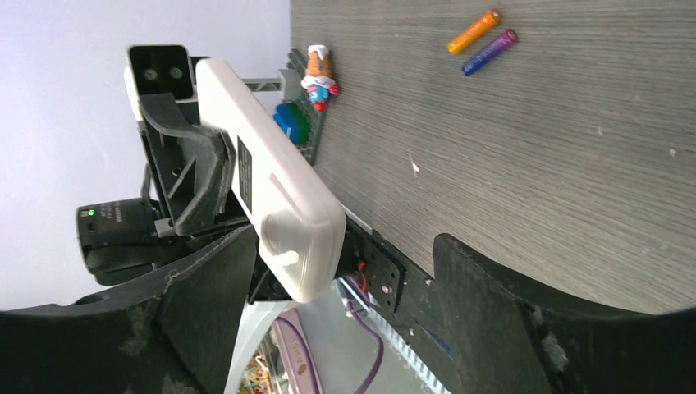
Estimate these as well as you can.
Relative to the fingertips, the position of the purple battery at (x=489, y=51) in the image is higher.
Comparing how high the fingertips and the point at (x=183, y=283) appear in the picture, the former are higher.
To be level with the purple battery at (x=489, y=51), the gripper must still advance 151 mm.
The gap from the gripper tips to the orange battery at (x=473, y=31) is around 192 mm.
